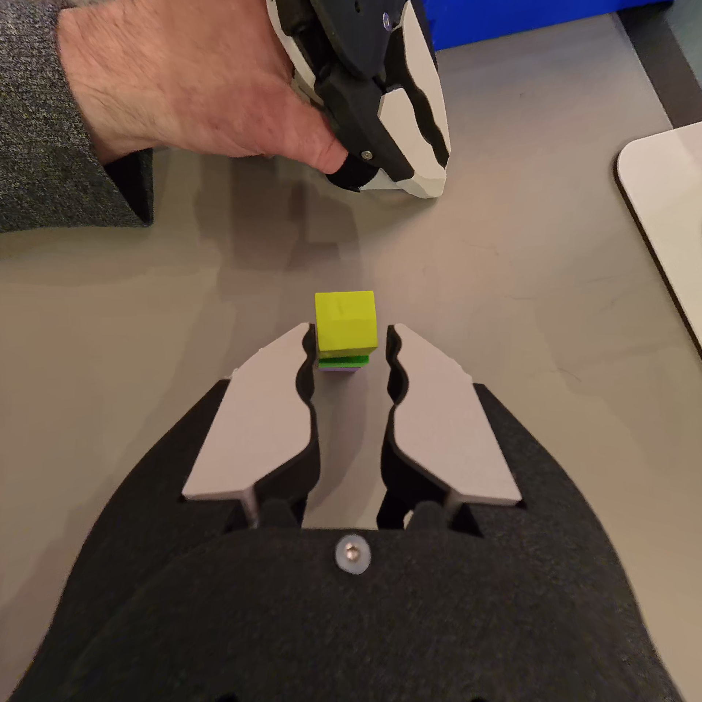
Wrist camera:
From the lens, the yellow cube @ 344,321 is about 125 mm away.
Measured from the camera, the grey table @ 494,304 sits behind the surface at 253,86 by 80 mm.
Of the surface at 259,44 and the surface at 436,183, the lower depth value goes to the surface at 259,44.
The camera depth at the surface at 296,258 is 203 mm.
The camera's distance to the surface at 141,188 comes out to 193 mm.
Comparing the surface at 611,351 and the surface at 15,205, the smaller distance from the camera belongs to the surface at 15,205.
